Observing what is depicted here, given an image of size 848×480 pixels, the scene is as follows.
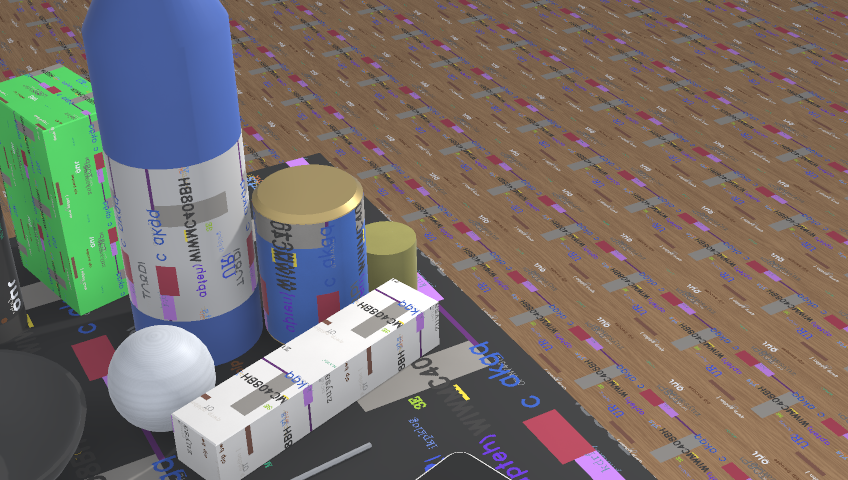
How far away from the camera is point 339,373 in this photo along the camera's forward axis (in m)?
0.787

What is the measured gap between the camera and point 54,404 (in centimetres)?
78.5

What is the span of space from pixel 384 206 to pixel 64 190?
53.26 inches

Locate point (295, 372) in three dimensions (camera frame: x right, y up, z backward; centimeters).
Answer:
(-8.0, -8.3, -77.8)

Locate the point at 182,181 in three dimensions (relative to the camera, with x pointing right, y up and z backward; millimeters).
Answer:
(-149, 36, -766)

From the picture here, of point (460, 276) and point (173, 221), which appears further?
point (460, 276)

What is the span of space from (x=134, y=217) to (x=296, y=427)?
167mm

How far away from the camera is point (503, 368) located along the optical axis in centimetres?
83.7

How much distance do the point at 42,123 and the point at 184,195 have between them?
0.128m

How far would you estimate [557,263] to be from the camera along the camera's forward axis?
6.643 feet

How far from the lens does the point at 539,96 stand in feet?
8.331

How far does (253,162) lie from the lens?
2.331 m

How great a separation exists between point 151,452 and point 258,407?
8.0 centimetres

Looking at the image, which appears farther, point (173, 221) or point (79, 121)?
point (79, 121)

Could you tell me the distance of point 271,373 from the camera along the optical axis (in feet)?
2.552

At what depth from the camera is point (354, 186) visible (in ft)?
2.714

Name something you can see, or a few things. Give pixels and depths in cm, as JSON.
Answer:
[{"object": "box", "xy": [305, 382], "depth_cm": 77.0}]

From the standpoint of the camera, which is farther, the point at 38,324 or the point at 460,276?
the point at 460,276
